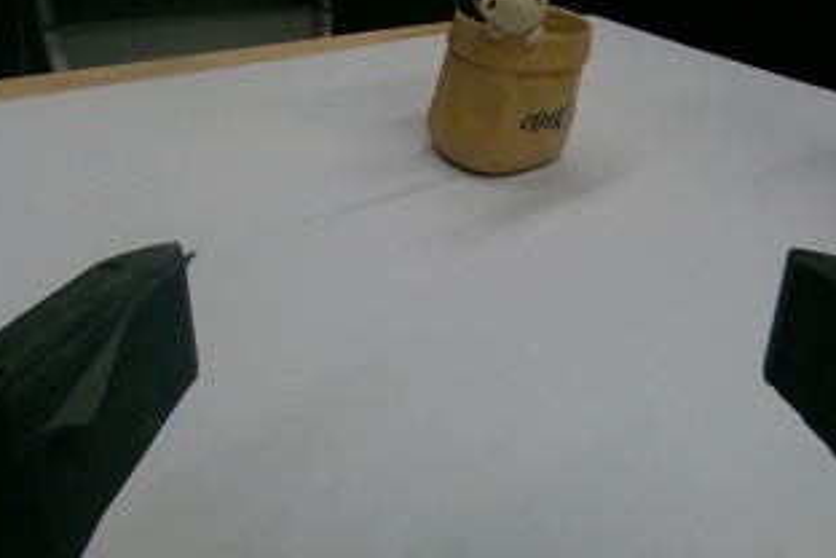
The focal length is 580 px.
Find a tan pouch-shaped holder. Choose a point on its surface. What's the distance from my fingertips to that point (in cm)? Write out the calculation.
Where the fingertips would meet: pixel (470, 275), depth ≈ 11.4 cm
Tan pouch-shaped holder: pixel (502, 108), depth ≈ 30.0 cm
Forward = object depth − fingertip depth = 30.0 − 11.4 = 18.6 cm
Right of the fingertips ≈ 3.2 cm
Down from the fingertips ≈ -7.4 cm
Straight-line distance = √(forward² + right² + down²) = √(18.6² + 3.2² + (-7.4)²) = 20.3 cm
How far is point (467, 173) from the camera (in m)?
0.328
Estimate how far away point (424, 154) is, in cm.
34.3
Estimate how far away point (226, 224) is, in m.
0.266
